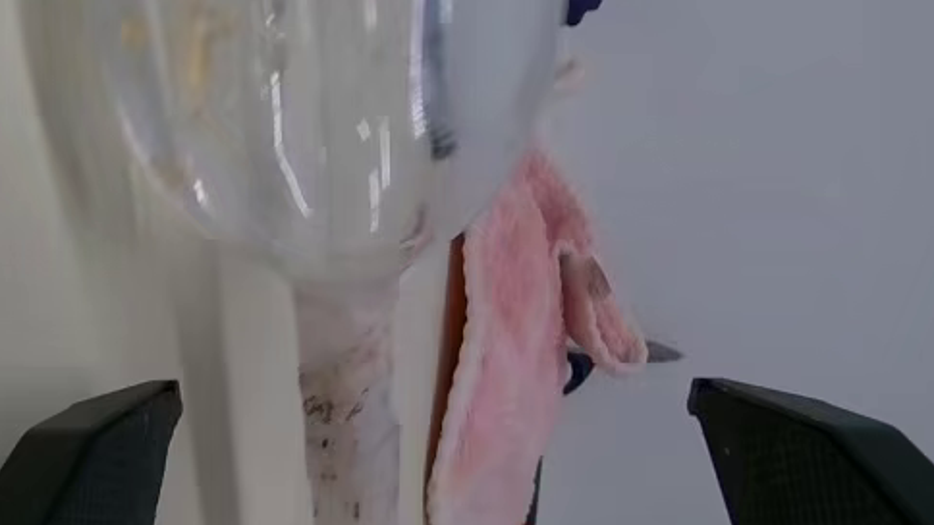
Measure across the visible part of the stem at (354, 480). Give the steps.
Real size ≈ 1.5 cm
Edges: (311, 482), (398, 479)
Size in pixels = sqrt((398 - 311)^2 + (482 - 479)^2) = 87 px
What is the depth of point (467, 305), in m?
0.36
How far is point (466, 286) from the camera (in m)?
0.36
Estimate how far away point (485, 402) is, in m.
0.38
